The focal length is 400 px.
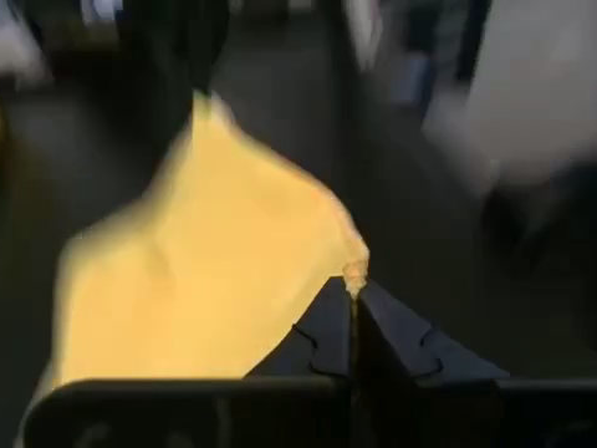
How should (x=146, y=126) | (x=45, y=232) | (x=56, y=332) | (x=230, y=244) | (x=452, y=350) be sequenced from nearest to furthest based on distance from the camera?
1. (x=452, y=350)
2. (x=230, y=244)
3. (x=56, y=332)
4. (x=45, y=232)
5. (x=146, y=126)

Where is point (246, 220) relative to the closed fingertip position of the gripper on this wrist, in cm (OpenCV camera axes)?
(-4.2, -2.2, 11.0)

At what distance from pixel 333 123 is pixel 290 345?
33.7 cm

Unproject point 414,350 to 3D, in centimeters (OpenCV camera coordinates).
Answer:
(1.9, 2.1, 6.6)

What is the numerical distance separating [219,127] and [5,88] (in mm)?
427

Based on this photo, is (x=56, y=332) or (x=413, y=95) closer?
(x=56, y=332)

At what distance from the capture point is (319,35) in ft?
1.609

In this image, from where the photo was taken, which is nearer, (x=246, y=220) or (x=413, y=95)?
(x=246, y=220)

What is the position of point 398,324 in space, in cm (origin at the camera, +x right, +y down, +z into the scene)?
(1.9, 1.9, 7.6)

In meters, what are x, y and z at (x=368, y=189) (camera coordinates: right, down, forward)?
(0.057, -0.028, 0.326)

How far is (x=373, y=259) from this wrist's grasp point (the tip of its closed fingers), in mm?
181

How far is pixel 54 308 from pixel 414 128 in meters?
0.328

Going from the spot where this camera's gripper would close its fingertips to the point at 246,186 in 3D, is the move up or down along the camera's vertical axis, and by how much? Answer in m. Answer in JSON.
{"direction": "up", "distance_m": 0.041}

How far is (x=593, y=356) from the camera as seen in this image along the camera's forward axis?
22.2cm

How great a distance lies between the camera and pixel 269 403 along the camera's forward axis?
3.5cm

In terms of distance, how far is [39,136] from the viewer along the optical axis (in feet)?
1.451

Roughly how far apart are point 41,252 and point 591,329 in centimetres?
40.4

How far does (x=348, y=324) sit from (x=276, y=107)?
14.34 inches

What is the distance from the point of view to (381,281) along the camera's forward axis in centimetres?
27.3

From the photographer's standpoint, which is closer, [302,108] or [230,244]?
[230,244]

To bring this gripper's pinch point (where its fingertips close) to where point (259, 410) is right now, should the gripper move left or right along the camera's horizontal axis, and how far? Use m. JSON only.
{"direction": "left", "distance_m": 0.018}

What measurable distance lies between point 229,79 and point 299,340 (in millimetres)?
436

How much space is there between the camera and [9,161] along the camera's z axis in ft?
1.387

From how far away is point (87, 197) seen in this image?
0.371 meters

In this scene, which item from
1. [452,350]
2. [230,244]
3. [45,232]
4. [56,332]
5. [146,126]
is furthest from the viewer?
[146,126]

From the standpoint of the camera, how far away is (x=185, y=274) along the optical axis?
22.5cm

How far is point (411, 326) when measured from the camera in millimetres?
74
